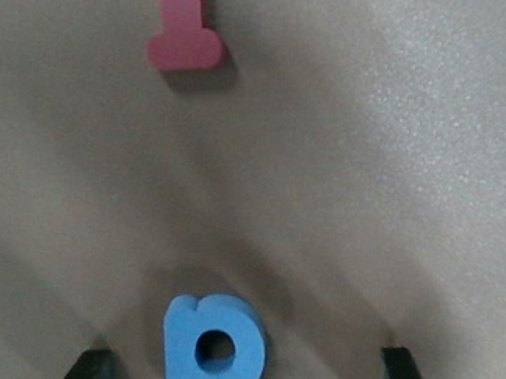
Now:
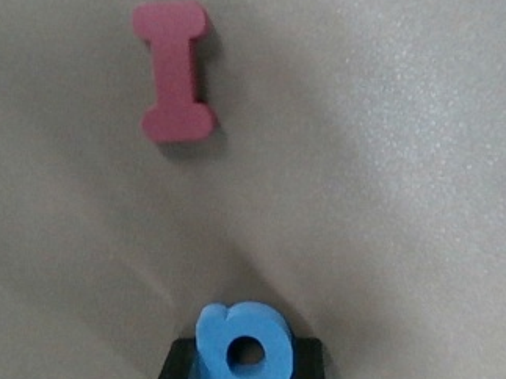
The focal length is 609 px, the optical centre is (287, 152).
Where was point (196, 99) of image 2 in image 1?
[205, 25]
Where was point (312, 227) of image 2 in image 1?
[327, 167]
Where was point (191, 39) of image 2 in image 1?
out of view
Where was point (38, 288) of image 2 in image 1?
[37, 230]
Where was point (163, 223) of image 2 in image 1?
[169, 161]
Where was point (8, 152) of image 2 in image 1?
[5, 84]
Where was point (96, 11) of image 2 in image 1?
out of view
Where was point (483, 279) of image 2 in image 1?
out of view
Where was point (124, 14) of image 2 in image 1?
out of view
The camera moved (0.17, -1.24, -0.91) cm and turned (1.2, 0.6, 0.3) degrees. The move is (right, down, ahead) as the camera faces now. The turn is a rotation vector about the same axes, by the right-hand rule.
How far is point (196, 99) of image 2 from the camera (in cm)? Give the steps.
Same point in image 1: (205, 25)
Lens distortion: small
Without the rotation = (205, 25) rotated by (-1.2, -0.6, -0.3) degrees = (198, 39)
Shift in y = 39 - 99 = -60 px
Pixels from centre = 39 - 152 = -113 px
Depth = (focal length * move down - pixels from centre * move ahead) / shift = (609 * (-1.24) - (-113) * (-0.91)) / (-60) = (-755.16 - 102.83) / (-60) = -857.99 / (-60) = 14.3 cm
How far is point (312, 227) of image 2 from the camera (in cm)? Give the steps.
Same point in image 1: (327, 167)
Lens distortion: small
Without the rotation = (327, 167) rotated by (-1.2, -0.6, -0.3) degrees = (321, 180)
Shift in y = 180 - 227 = -47 px
Pixels from centre = 180 - 152 = 28 px
Depth = (focal length * move down - pixels from centre * move ahead) / shift = (609 * (-1.24) - 28 * (-0.91)) / (-47) = (-755.16 - (-25.48)) / (-47) = -729.68 / (-47) = 15.5 cm
